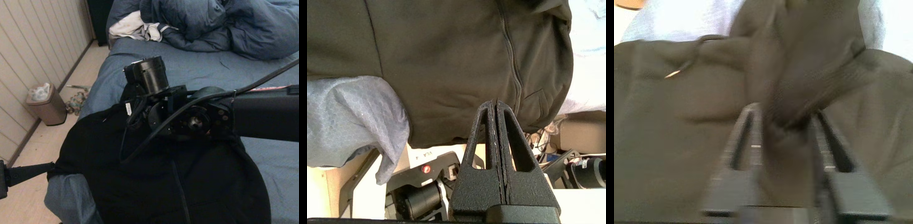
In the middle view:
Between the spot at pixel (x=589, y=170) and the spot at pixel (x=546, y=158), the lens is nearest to the spot at pixel (x=589, y=170).
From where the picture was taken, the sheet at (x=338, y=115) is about 25.2 cm away.
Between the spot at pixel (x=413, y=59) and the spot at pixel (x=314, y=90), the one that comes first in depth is the spot at pixel (x=314, y=90).
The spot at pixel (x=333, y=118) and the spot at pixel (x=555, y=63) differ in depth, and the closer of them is the spot at pixel (x=333, y=118).
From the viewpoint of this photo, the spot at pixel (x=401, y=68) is 26.3 cm away.
